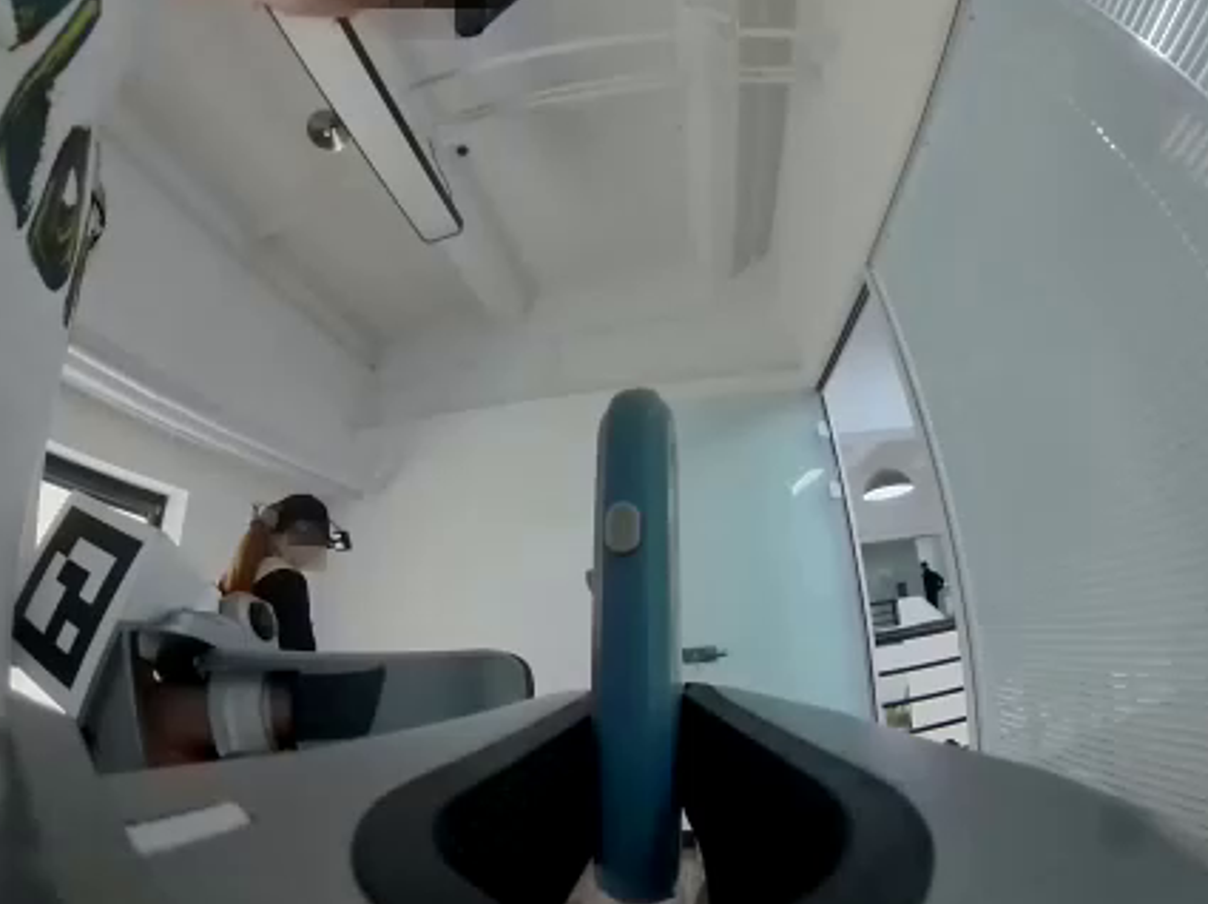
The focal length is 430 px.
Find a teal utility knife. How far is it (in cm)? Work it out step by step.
Position in the image: (635, 618)
Edge pixels: (592, 646), (677, 646)
Apparent size = 677 - 592 = 85 px
Real size: about 1.8 cm
Distance = focal length * real size / apparent size = 430 * 1.8 / 85 = 9.1 cm
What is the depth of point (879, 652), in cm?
229.4
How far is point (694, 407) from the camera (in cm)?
248.6
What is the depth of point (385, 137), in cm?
120.4
